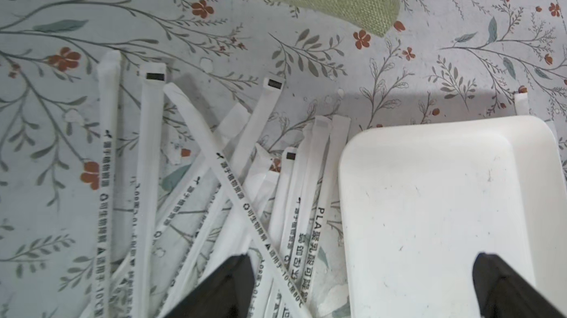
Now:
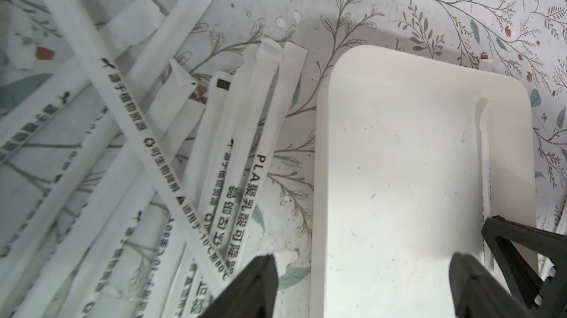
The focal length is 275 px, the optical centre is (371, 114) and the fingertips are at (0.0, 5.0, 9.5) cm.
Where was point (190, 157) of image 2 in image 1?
[272, 213]
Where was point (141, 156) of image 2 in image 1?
[242, 216]
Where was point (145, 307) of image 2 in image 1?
out of view
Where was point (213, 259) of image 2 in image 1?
[291, 290]
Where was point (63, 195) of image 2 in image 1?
[200, 245]
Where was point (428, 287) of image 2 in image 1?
out of view
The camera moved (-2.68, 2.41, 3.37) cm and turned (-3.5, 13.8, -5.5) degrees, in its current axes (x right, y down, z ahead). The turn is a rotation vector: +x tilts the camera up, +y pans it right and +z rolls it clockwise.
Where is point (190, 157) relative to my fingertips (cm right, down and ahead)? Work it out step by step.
In image 1: (272, 213)
Lens distortion: small, but non-square pixels can throw off triangulation
Depth ≈ 14.0 cm
Right of the camera ≈ -9.2 cm
Down from the camera ≈ 2.0 cm
Offset = (right, down, depth) - fingertips = (-9.2, 2.0, 14.0) - (0.0, 5.0, 9.5) = (-9.2, -3.0, 4.5) cm
Between the fingers? no
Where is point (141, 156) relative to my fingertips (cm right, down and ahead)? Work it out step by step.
In image 1: (242, 216)
Lens distortion: small, but non-square pixels can throw off triangulation
Depth ≈ 13.0 cm
Right of the camera ≈ -10.9 cm
Down from the camera ≈ 1.8 cm
Offset = (right, down, depth) - fingertips = (-10.9, 1.8, 13.0) - (0.0, 5.0, 9.5) = (-10.9, -3.2, 3.5) cm
Between the fingers? no
